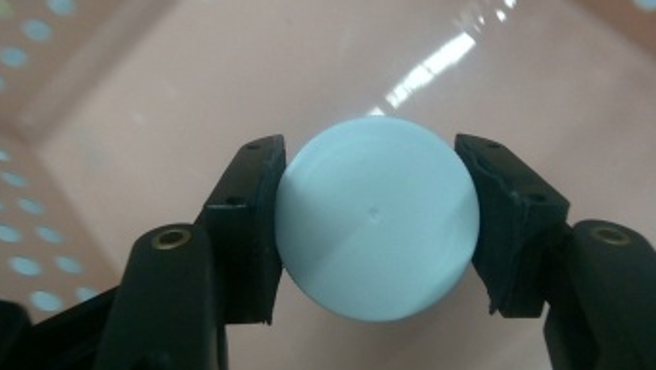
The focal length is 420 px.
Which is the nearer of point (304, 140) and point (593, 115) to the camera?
point (593, 115)

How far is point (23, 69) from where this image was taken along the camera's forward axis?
18.2cm

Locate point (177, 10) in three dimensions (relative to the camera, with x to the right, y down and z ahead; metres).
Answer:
(-0.065, -0.076, 0.186)

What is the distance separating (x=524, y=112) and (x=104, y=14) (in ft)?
0.58

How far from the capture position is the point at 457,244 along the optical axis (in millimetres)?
76

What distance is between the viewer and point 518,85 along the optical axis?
141mm

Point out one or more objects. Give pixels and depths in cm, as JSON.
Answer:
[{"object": "white round cap", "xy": [376, 219], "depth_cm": 7.4}]

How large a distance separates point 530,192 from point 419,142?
0.02 m

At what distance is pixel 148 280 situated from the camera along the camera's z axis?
0.06 m

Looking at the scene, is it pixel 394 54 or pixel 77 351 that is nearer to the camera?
pixel 77 351

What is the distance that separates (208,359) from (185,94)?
0.486 feet

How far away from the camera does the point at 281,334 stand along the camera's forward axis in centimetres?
14.9

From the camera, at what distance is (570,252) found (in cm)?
6.7

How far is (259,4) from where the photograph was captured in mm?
175

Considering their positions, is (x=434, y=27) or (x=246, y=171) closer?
(x=246, y=171)

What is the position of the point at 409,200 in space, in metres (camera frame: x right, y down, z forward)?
(0.015, 0.003, 0.074)

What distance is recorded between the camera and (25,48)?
0.578ft

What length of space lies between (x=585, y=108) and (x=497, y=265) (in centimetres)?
8.7
